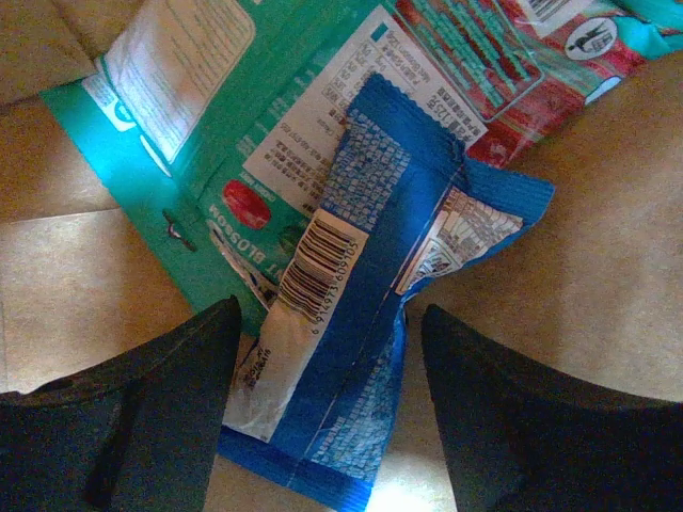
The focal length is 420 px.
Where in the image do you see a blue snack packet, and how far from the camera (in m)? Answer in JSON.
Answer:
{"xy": [352, 331], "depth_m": 0.121}

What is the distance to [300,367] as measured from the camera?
0.403 feet

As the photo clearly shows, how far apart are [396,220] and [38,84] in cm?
14.2

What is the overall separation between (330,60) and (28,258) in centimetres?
14.1

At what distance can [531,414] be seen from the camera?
0.064 m

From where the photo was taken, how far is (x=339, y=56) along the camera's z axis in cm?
11.4

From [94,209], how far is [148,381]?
0.109m

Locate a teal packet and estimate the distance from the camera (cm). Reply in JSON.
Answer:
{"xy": [213, 139], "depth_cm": 13.3}

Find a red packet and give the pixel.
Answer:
(502, 64)

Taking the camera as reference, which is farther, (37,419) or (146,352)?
(146,352)

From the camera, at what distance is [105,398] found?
0.064m

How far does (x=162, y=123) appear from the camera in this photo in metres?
0.144

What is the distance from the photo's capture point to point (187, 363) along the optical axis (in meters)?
0.096

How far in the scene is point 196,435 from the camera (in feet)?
0.337

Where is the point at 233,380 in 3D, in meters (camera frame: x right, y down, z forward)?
(-0.033, 0.040, 0.136)

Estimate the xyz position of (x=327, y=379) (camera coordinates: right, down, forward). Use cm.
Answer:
(-0.2, 3.5, 12.3)

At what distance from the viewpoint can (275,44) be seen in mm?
117

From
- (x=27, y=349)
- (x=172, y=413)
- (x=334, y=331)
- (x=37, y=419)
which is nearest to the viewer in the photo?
(x=37, y=419)

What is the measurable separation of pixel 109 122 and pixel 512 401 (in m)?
0.161
